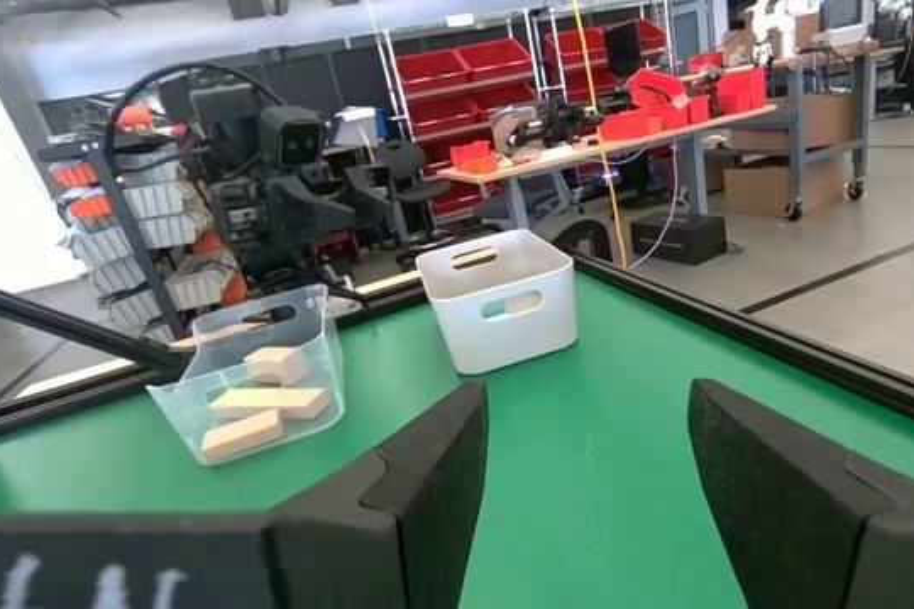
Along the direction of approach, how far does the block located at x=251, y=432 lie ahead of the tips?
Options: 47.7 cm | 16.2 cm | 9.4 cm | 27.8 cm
27.8 cm
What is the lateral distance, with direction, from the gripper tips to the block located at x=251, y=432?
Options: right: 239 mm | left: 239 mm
left: 239 mm
